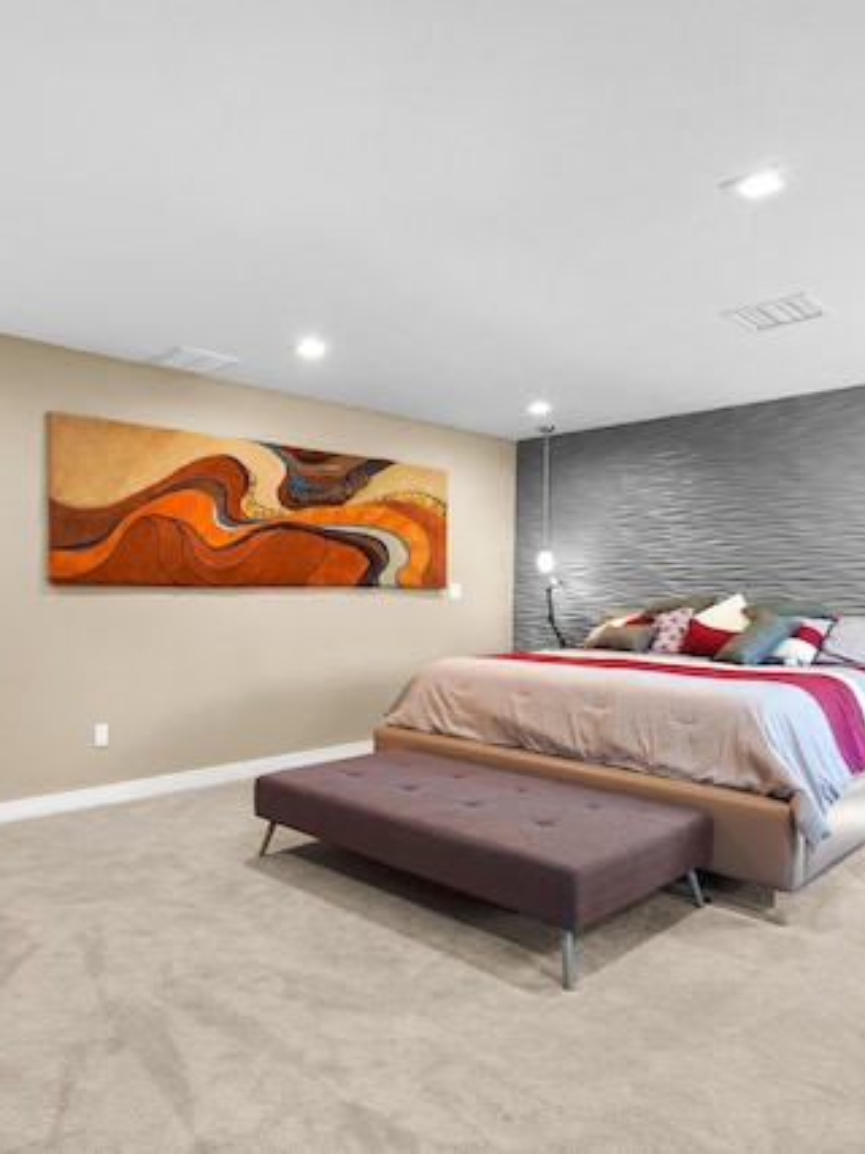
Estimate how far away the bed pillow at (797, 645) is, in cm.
449.0
